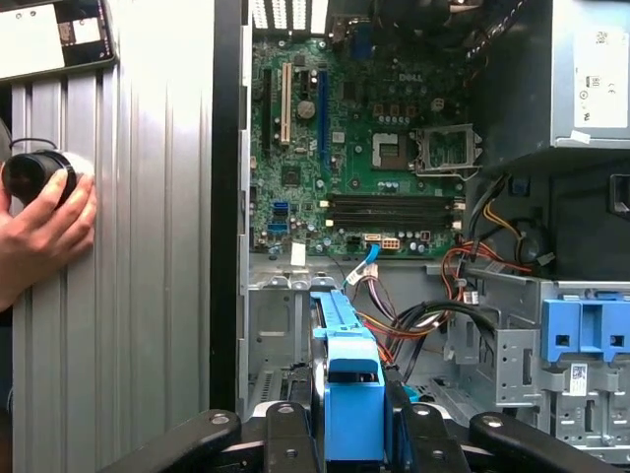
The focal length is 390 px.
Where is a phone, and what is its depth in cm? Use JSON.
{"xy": [49, 36], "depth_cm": 42.9}
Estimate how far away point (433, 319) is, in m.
0.403
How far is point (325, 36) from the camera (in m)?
0.433
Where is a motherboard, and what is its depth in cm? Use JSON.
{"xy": [366, 152], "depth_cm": 43.7}
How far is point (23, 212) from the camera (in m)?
0.384
